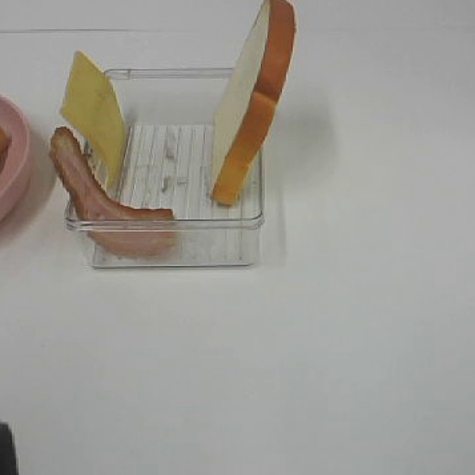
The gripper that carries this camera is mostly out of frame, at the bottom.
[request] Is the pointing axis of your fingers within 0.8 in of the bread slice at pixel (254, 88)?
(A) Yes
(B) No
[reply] (B)
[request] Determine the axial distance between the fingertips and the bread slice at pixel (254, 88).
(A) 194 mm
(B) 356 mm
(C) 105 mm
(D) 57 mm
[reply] (B)
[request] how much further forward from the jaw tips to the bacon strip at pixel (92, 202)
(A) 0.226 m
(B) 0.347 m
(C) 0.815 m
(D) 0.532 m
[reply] (B)
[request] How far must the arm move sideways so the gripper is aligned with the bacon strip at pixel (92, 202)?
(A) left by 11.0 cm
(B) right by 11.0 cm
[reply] (A)
